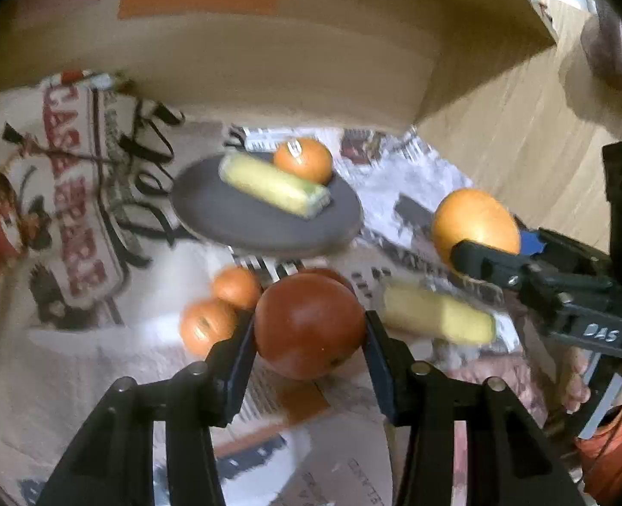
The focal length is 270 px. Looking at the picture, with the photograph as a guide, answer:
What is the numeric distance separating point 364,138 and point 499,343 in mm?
392

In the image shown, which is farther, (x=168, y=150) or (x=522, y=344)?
(x=168, y=150)

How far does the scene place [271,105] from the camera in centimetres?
34.1

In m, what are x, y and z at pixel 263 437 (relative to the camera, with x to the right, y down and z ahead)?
(-0.026, 0.101, 0.118)

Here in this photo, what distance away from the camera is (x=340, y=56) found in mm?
314

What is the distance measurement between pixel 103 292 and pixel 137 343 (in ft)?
0.184

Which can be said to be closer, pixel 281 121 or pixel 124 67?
pixel 124 67

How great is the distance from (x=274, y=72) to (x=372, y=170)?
0.213 metres

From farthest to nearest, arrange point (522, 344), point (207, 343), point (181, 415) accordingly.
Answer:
point (522, 344) → point (207, 343) → point (181, 415)

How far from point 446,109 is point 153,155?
465 mm

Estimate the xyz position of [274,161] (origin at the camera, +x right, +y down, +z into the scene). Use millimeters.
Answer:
(-39, -97, 269)

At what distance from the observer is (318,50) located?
0.297 metres

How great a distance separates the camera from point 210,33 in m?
0.224

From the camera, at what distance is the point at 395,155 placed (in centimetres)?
47.8

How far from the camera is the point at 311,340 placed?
0.089 m

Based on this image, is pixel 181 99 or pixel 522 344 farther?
pixel 181 99

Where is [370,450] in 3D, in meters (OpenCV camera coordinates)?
(0.035, 0.116, 0.121)

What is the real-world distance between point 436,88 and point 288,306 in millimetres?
497

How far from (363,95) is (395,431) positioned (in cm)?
45.1

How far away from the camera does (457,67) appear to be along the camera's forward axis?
325 mm

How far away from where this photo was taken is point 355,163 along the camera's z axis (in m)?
0.398

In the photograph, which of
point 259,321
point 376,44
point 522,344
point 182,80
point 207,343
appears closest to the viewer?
point 259,321

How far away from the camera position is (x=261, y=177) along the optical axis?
244 mm
